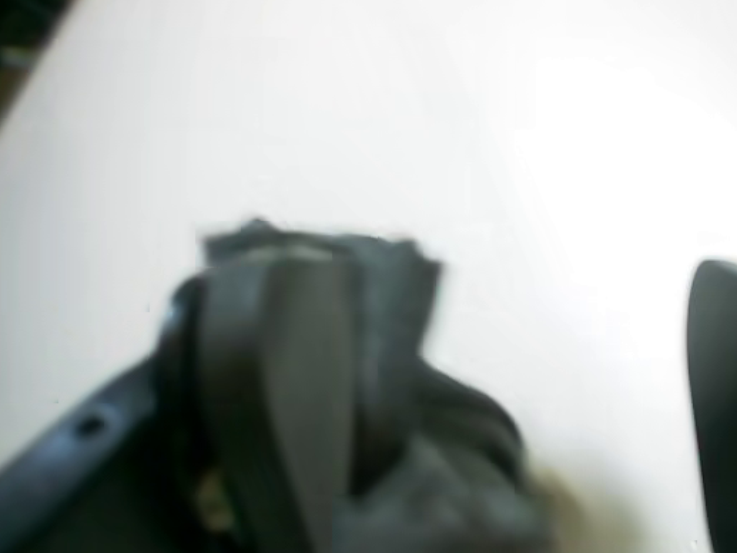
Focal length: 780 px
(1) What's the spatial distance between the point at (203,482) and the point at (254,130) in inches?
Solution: 14.2
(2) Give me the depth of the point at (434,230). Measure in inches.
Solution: 12.5
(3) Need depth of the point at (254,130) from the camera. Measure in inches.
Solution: 17.1
